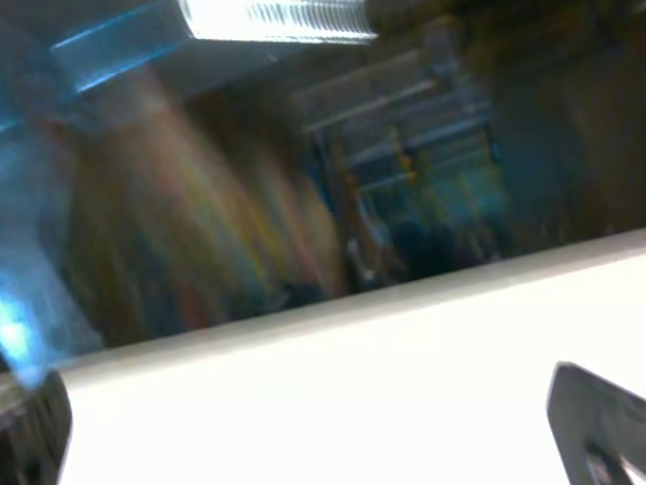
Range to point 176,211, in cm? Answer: 150.0
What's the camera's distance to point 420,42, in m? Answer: 1.236
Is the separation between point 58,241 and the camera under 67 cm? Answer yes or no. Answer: no
